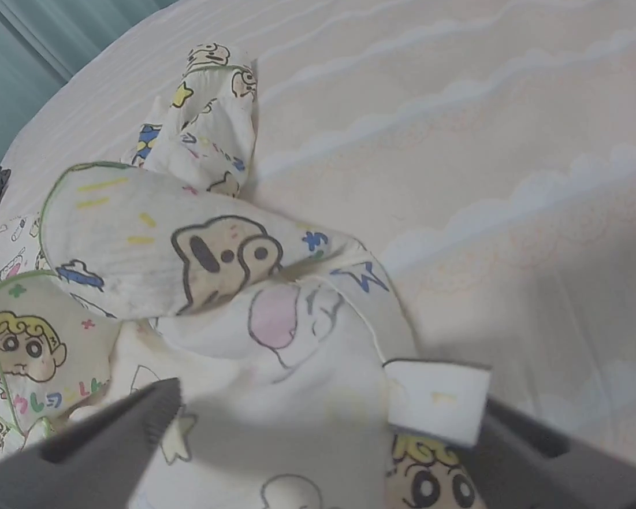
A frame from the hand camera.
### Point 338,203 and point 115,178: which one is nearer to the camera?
Point 115,178 is closer to the camera.

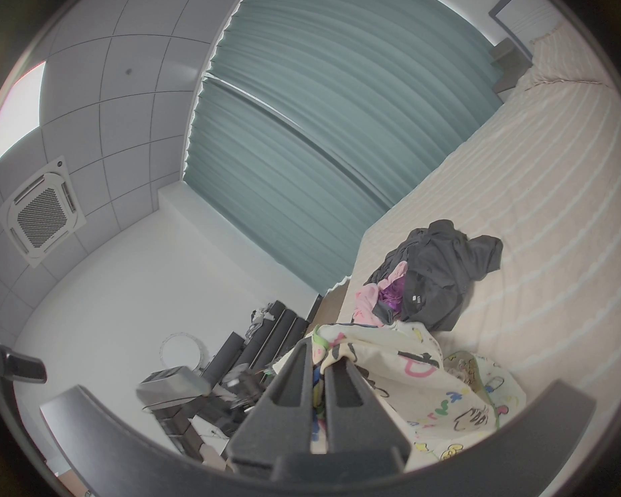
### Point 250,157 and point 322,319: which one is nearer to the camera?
Point 250,157 is closer to the camera.

